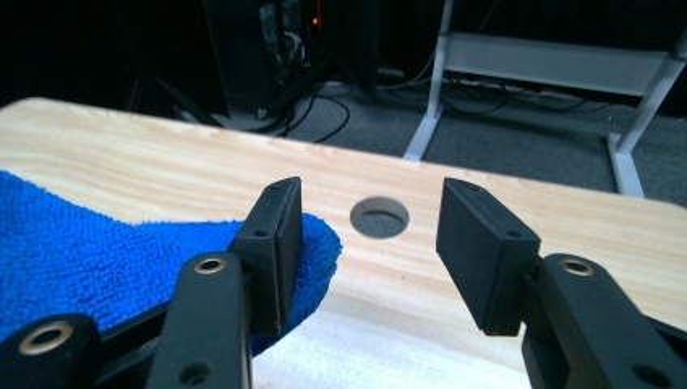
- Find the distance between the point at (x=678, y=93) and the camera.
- 1.52 meters
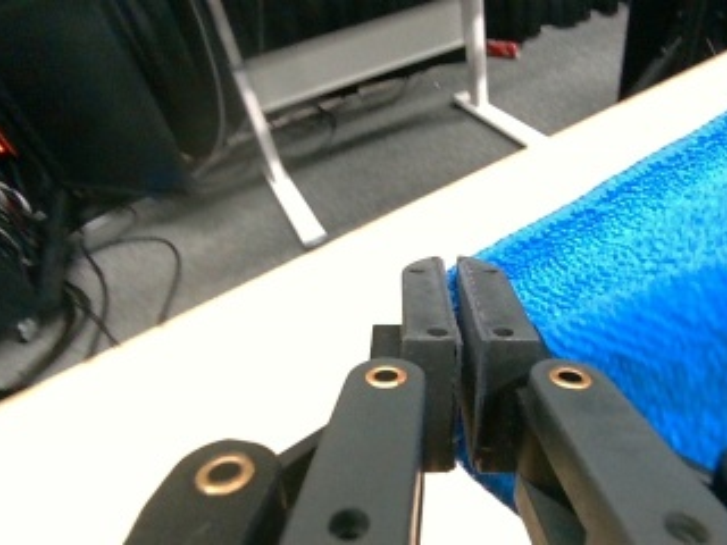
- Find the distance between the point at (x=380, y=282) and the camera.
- 0.29 meters
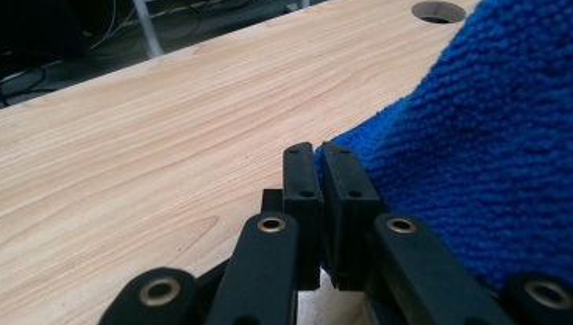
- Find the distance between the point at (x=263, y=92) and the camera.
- 0.25 meters
